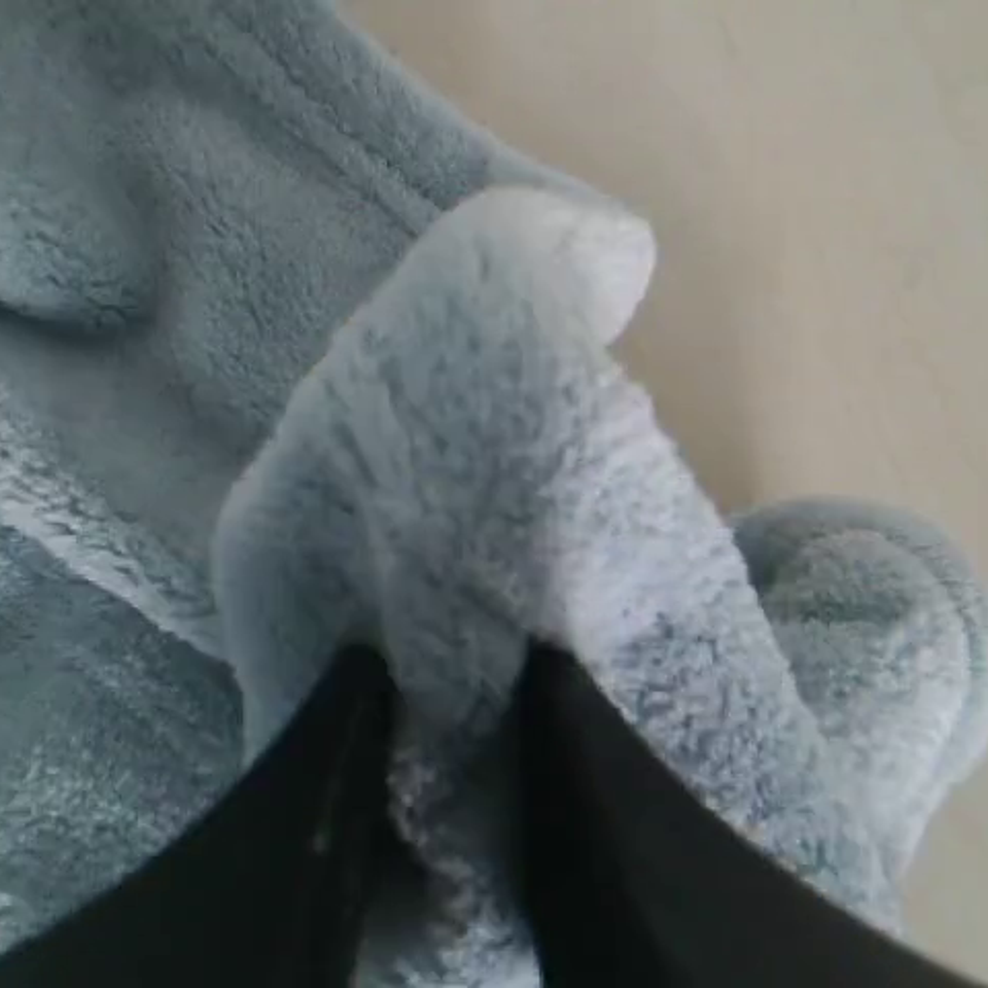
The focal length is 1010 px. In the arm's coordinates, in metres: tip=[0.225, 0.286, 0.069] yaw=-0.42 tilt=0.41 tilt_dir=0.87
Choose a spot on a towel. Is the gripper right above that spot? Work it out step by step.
Towel: at (108, 221)
Spot straight below the gripper: (458, 719)
Error right in the picture ≈ -0.057 m
Error up in the picture ≈ 0.075 m
Picture right, in the arm's axes = (cos(yaw), sin(yaw)) = (cos(-0.42), sin(-0.42)) = (0.913, -0.408)
Picture up, in the arm's axes = (-sin(yaw), cos(yaw)) = (0.408, 0.913)
Move = error right × picture right + error up × picture up = -0.057 × (0.913, -0.408) + 0.075 × (0.408, 0.913) = (-0.021, 0.092) m
Goal = tip + move = (0.225, 0.286) + (-0.021, 0.092) = (0.204, 0.378) m
Length of the move = √((-0.021)² + 0.092²) = 0.094 m
Lined up (within 0.02 m)? 0.094 ≥ 0.02, so no
